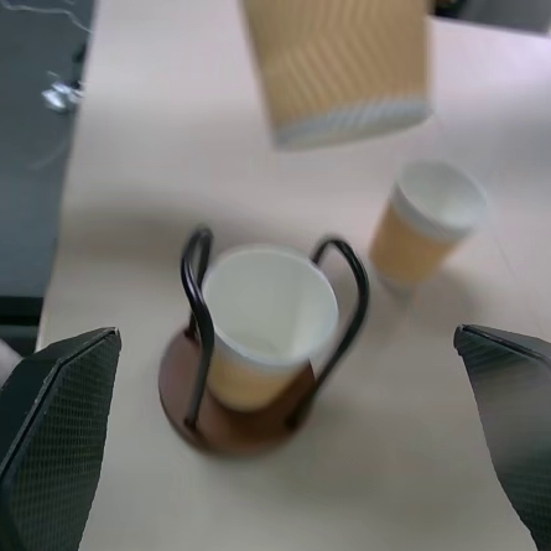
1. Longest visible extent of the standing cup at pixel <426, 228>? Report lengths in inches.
Best guess, 4 in.
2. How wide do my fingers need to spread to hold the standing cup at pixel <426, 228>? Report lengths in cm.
Approximately 6 cm.
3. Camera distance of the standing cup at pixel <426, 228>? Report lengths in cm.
Close to 35 cm.
